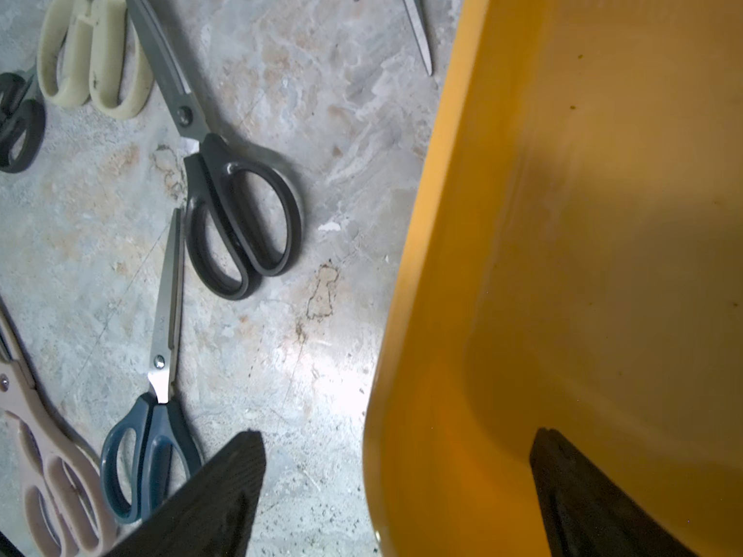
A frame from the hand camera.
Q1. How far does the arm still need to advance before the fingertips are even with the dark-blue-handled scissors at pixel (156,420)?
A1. I'd say 6.0 centimetres.

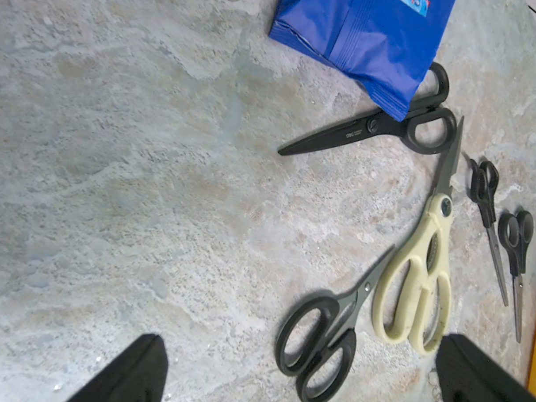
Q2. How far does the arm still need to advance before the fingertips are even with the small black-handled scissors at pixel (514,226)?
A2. I'd say 20.8 centimetres.

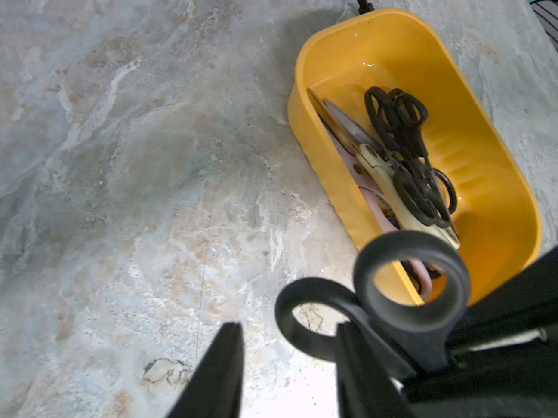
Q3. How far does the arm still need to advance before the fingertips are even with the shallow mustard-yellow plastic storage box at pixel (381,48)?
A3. I'd say 25.8 centimetres.

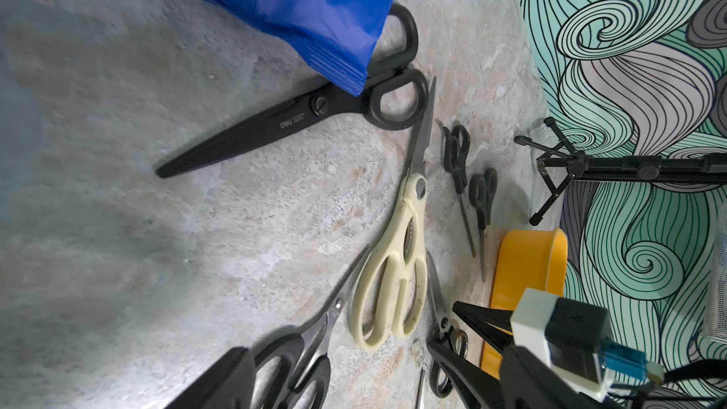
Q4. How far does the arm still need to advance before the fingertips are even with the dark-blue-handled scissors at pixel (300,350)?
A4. I'd say 3.7 centimetres.

